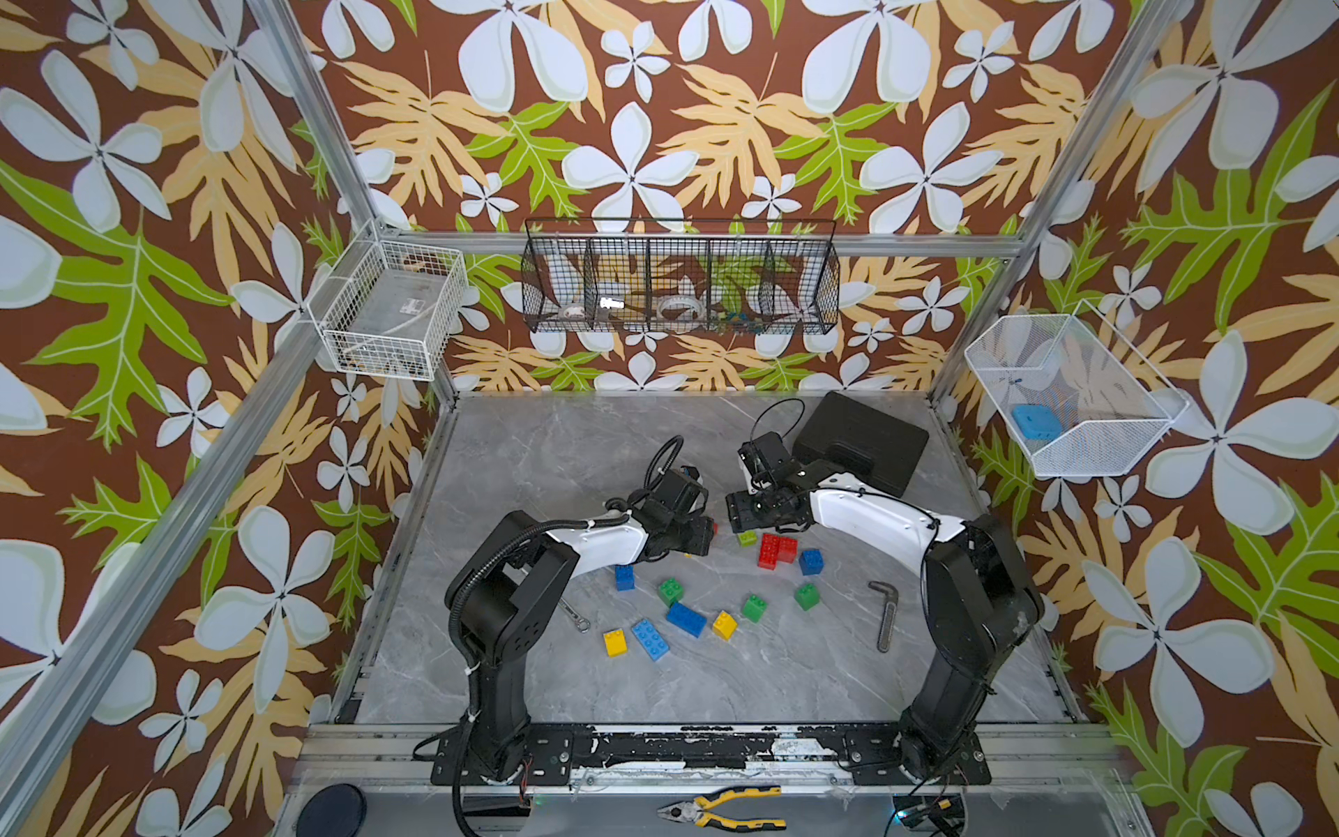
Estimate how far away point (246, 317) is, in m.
0.660
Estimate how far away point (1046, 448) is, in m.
0.712
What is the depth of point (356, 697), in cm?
83.3
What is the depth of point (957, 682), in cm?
55.8
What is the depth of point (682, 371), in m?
1.239
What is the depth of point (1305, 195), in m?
0.530
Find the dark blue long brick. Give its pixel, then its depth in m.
(694, 622), 0.876 m
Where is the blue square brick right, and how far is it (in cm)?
(812, 561), 92.9 cm
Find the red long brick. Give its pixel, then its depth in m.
(774, 550), 0.949 m
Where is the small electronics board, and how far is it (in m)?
(917, 812), 0.752 m
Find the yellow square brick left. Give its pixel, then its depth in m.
(616, 643), 0.847 m
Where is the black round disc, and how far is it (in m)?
(336, 810), 0.695 m
